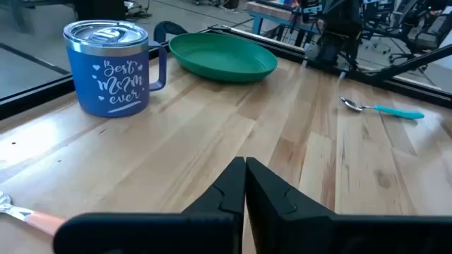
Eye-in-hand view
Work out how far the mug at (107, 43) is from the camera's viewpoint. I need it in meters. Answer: 0.272 meters
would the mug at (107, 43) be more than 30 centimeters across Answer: No
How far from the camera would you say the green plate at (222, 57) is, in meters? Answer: 0.588 meters
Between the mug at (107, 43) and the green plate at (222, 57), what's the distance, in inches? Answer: 13.8 inches
